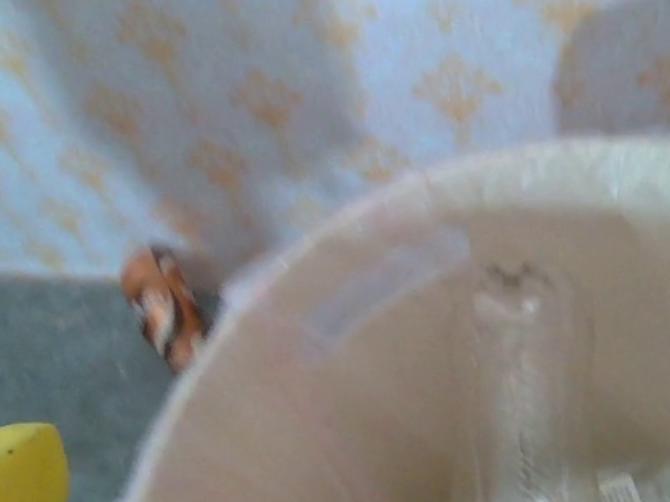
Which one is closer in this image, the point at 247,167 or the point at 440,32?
the point at 440,32

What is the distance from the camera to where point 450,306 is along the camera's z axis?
0.268 metres

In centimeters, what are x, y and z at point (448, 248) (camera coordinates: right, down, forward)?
(4.6, -0.1, 25.1)

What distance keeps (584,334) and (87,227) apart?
0.538m

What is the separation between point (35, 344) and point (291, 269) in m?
0.550

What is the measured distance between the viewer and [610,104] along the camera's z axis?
38.4 cm

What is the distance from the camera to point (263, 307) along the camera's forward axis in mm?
222

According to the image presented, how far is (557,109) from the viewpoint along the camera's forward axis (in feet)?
1.306

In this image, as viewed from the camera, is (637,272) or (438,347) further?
(438,347)

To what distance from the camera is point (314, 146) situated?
0.486m

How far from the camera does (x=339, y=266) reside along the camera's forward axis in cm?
23.8

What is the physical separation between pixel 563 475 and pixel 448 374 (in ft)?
0.225

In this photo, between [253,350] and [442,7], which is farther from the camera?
[442,7]

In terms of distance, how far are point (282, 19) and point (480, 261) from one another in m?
0.238

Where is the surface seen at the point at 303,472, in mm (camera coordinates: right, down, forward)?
(-12, 84, 243)

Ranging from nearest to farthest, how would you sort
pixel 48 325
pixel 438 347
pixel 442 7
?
pixel 438 347 < pixel 442 7 < pixel 48 325

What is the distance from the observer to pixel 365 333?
25.7cm

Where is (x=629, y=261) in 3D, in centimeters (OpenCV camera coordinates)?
(12.0, 0.4, 24.8)

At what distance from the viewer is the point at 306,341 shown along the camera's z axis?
0.782 ft

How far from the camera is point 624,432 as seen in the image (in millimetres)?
317

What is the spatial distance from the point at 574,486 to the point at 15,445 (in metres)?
0.214

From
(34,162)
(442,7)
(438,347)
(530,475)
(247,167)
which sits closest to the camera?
(530,475)
